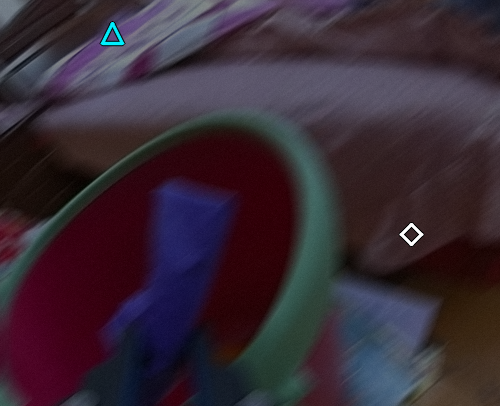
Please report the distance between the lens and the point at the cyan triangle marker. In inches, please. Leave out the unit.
65.4
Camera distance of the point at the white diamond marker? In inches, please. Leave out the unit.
19.6
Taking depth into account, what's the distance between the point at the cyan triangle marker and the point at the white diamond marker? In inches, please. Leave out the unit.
69.0
